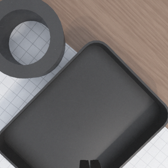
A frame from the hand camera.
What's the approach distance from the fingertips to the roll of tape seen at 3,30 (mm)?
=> 109 millimetres
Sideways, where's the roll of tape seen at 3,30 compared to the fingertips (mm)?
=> 119 millimetres to the left
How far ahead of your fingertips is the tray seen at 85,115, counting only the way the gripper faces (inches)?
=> 5.3 inches
